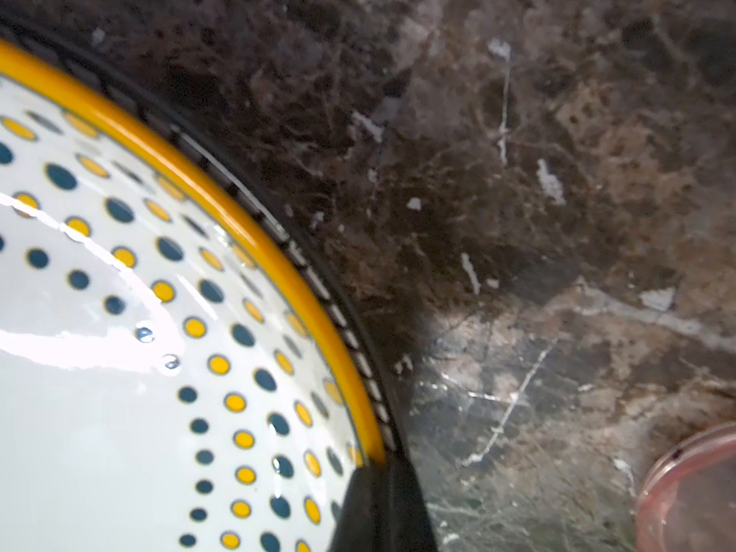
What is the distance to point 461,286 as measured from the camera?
0.390 ft

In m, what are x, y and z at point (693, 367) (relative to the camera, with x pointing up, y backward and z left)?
(-0.020, -0.115, -0.077)

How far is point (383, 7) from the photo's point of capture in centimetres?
9.5

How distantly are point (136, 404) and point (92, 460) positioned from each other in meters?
0.022

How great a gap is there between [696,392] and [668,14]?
82 millimetres

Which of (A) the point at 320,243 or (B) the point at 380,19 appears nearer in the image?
(B) the point at 380,19

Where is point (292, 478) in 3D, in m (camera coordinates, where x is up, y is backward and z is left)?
(-0.049, -0.136, 0.019)

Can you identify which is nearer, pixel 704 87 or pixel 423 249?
pixel 704 87

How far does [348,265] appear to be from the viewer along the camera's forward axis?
0.402 feet

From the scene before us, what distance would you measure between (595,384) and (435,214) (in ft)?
0.187

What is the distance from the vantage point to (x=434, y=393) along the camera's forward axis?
0.439 feet

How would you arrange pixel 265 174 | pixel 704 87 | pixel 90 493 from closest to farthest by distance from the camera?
pixel 704 87 → pixel 265 174 → pixel 90 493

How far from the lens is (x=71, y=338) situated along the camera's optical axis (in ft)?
0.421

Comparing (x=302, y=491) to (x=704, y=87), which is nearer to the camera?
(x=704, y=87)

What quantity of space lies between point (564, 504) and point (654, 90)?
105 millimetres

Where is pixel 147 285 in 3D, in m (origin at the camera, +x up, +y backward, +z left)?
(-0.001, -0.124, 0.054)

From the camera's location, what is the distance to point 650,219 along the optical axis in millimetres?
103

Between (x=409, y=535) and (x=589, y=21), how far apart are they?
9.1 cm

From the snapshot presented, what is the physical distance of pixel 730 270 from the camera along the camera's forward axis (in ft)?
0.341

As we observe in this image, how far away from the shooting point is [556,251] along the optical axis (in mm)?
110

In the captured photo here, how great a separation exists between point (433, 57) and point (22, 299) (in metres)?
0.113

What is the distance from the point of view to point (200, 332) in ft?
0.418

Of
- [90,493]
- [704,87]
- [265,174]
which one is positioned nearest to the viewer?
[704,87]
